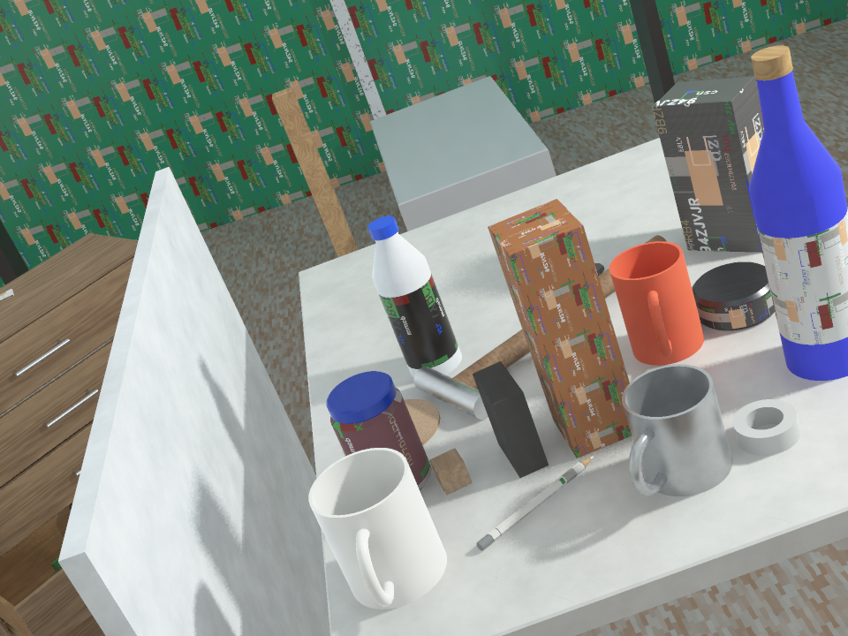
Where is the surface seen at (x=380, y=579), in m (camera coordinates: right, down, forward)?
(-0.036, 0.217, 0.923)

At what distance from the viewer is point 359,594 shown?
37.21 inches

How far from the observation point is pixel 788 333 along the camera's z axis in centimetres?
100.4

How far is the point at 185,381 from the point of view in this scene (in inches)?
47.43

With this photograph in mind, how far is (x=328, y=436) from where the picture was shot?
3.956 ft

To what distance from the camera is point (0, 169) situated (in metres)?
4.50

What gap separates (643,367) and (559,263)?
229 millimetres

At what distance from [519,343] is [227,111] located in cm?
343.4

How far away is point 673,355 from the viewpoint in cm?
110.5

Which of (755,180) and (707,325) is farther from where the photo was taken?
(707,325)

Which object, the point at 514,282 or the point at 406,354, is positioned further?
the point at 406,354

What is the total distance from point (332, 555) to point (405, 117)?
9.885 ft

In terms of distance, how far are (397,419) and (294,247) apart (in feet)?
10.44

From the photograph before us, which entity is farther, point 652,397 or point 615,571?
point 652,397

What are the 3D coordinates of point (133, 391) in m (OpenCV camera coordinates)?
(-0.265, 0.067, 1.014)

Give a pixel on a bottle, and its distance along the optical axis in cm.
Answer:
(800, 226), 93.3 cm

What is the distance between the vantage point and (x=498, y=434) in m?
1.05

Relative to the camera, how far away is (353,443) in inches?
40.43
